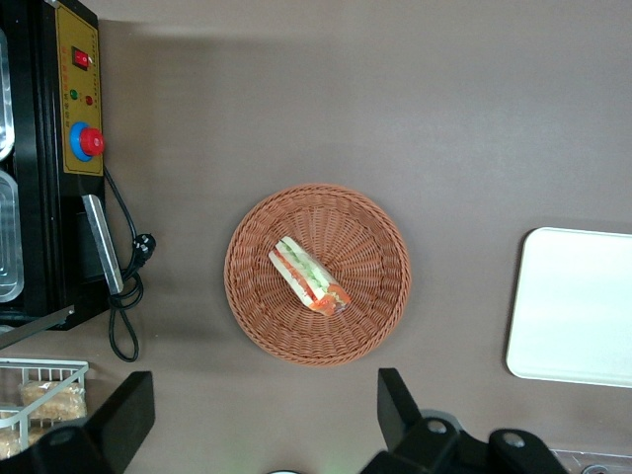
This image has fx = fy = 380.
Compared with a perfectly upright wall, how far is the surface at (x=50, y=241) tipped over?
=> around 45°
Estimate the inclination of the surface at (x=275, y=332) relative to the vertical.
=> around 35°
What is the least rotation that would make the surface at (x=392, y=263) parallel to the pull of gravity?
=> around 36°
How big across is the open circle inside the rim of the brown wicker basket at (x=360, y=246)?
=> around 273 mm
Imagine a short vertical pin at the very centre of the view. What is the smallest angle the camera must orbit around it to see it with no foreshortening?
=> around 84°
